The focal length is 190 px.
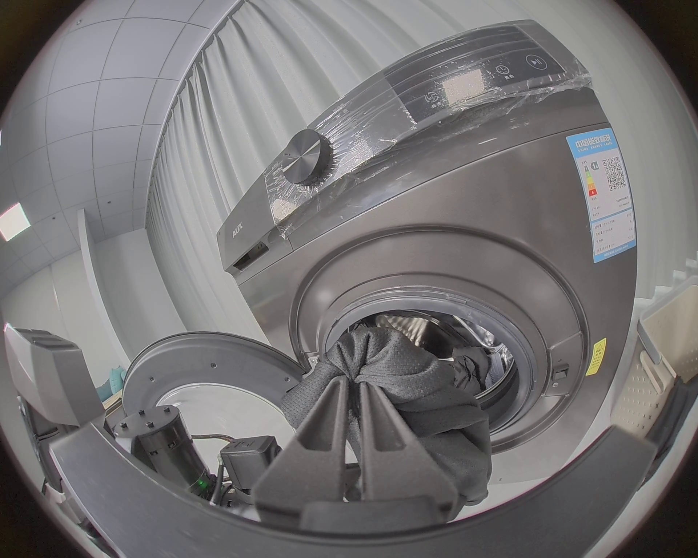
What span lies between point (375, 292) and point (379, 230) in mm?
77

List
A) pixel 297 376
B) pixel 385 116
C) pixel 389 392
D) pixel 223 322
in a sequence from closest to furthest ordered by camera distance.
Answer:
1. pixel 389 392
2. pixel 385 116
3. pixel 297 376
4. pixel 223 322

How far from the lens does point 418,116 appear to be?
4.64 inches

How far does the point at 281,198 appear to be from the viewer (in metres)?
0.215

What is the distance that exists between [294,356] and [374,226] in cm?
30.2

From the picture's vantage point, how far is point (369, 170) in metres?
0.157

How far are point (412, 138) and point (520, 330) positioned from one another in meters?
0.213

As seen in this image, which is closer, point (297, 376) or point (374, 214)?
point (374, 214)

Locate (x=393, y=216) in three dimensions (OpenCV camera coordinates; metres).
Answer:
(0.040, -0.058, 0.168)

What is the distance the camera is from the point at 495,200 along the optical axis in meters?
0.123

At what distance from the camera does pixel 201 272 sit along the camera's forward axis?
1.653 metres

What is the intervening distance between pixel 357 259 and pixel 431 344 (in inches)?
19.55

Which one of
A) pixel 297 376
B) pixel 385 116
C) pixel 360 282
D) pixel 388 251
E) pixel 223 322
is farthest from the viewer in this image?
pixel 223 322

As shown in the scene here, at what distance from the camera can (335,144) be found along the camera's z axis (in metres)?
0.162

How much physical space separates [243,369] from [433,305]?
0.306m

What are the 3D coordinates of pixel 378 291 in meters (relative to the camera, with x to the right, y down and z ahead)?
(0.034, 0.015, 0.222)

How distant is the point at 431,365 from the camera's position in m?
0.080

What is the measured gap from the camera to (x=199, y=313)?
83.15 inches

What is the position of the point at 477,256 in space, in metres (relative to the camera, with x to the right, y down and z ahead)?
(0.118, -0.021, 0.153)

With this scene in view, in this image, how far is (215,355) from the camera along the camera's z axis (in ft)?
0.847

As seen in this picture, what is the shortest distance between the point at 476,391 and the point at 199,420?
0.570 m

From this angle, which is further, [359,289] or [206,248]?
[206,248]
